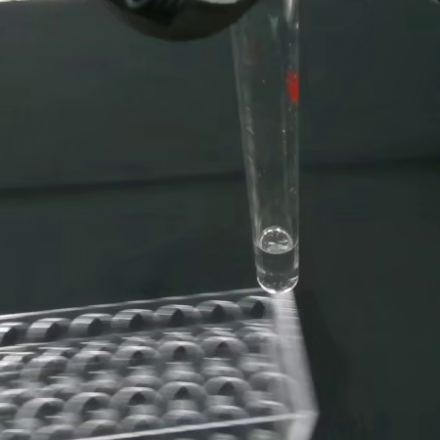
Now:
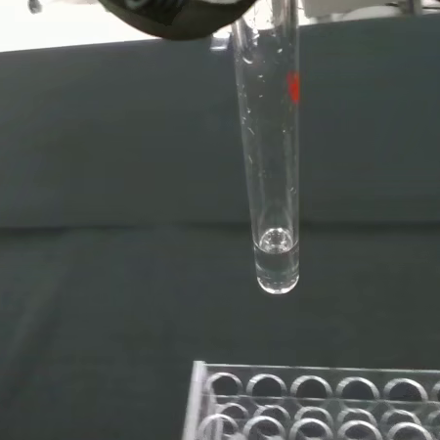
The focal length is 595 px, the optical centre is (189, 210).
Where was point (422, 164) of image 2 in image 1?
[127, 133]
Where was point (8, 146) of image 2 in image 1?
out of view
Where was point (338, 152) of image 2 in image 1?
[54, 123]
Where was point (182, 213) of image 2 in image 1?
out of view
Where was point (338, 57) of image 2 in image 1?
[65, 33]
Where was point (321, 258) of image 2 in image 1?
[24, 224]
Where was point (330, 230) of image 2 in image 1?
[37, 197]
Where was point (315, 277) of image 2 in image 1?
[16, 242]
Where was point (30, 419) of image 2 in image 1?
out of view
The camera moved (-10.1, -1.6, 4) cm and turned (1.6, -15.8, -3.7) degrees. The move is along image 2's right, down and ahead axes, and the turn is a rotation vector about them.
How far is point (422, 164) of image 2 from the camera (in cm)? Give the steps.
Same point in image 1: (127, 133)
Lens distortion: small
With the camera's turn undone = (127, 133) rotated by (-1.6, 15.8, 3.7) degrees = (297, 151)
Shift in x = 297 - 422 = -125 px
Pixels from centre = 297 - 189 = 108 px
Depth = (focal length × move right - pixels from centre × move ahead) / shift = (595 × (-10.1) - 108 × 4) / (-125) = (-6009.5 - 432) / (-125) = -6441.5 / (-125) = 51.5 cm
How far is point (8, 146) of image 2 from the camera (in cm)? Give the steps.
Same point in image 1: out of view, so can't triangulate
Estimated depth ≈ 66.5 cm
